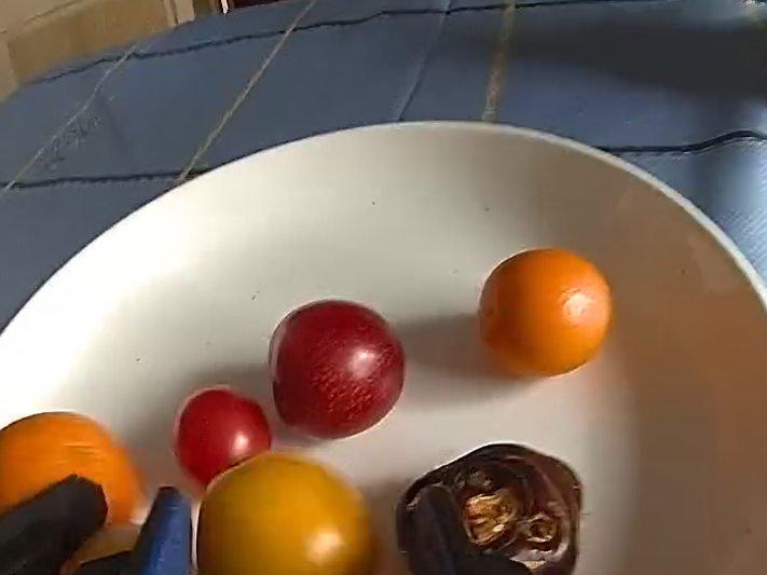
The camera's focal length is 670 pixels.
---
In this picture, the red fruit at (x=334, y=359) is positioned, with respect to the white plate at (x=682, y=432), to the left.
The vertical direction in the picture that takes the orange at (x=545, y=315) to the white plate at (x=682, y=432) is down.
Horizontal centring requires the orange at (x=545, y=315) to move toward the left.
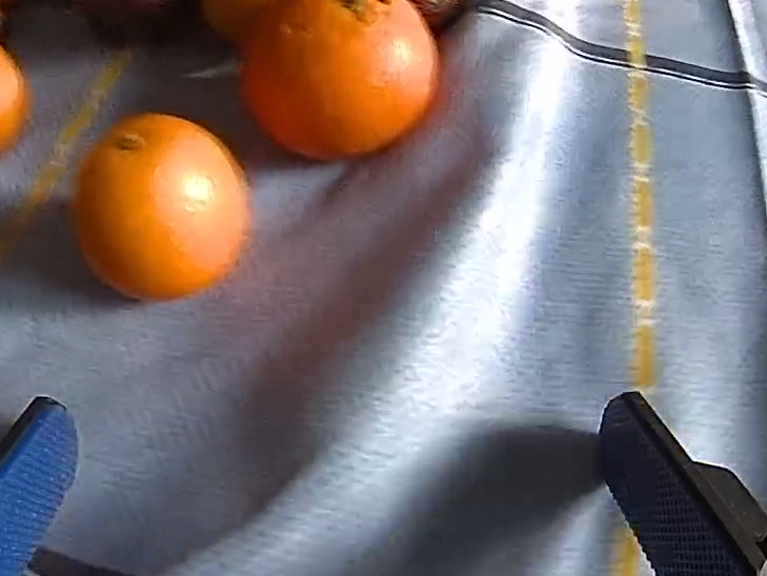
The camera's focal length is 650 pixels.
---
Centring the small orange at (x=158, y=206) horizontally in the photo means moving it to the right.
